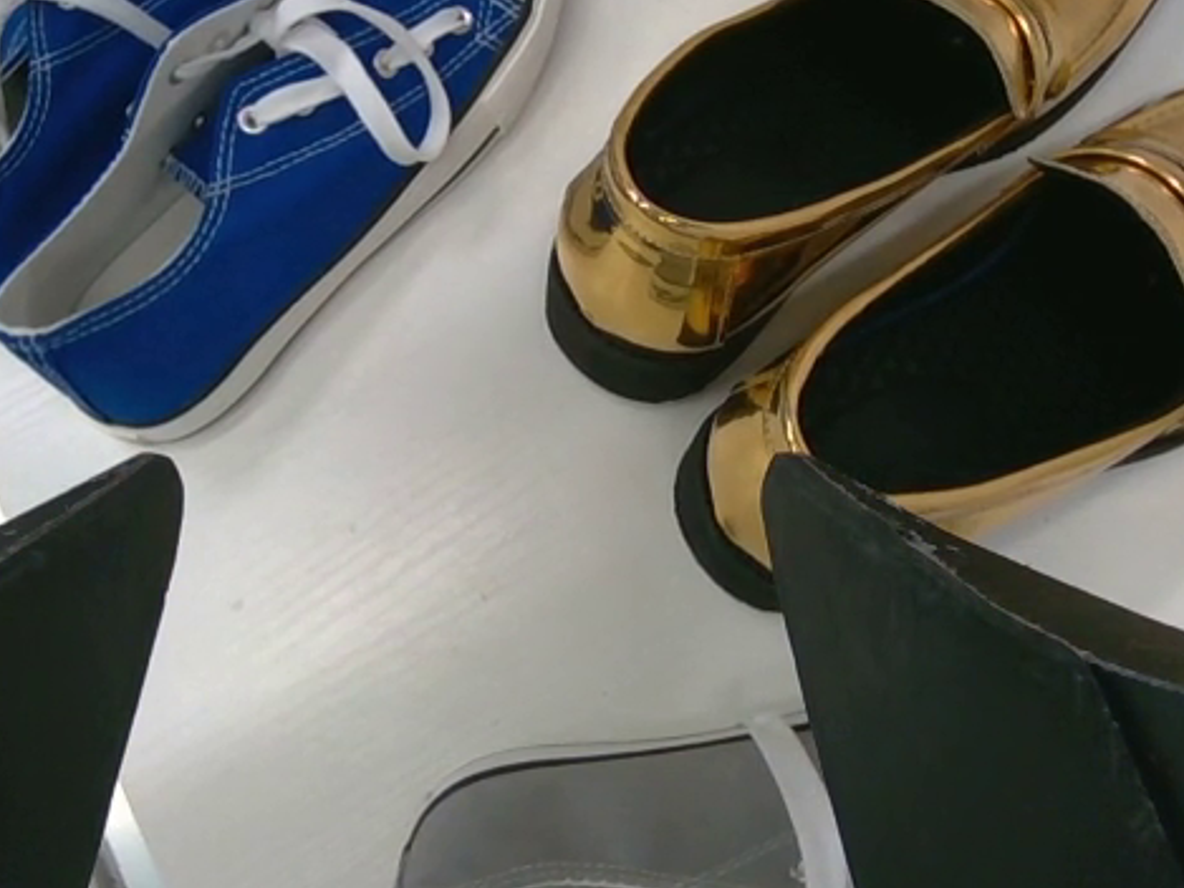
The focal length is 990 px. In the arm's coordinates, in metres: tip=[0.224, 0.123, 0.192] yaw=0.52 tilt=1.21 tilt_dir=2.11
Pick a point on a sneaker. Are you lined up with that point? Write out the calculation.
Sneaker: pixel (276, 160)
Spot straight below the gripper: (499, 597)
Offset right in the image ≈ -0.070 m
Offset up in the image ≈ 0.131 m
Image right, in the arm's axes = (cos(yaw), sin(yaw)) = (cos(0.52), sin(0.52)) = (0.868, 0.497)
Image up, in the arm's axes = (-sin(yaw), cos(yaw)) = (-0.497, 0.868)
Move = offset right × image right + offset up × image up = -0.070 × (0.868, 0.497) + 0.131 × (-0.497, 0.868) = (-0.126, 0.079) m
Target = tip + move = (0.224, 0.123) + (-0.126, 0.079) = (0.098, 0.202) m
Distance to move = √((-0.126)² + 0.079²) = 0.149 m
Lined up (within 0.02 m)? 0.149 ≥ 0.02, so no
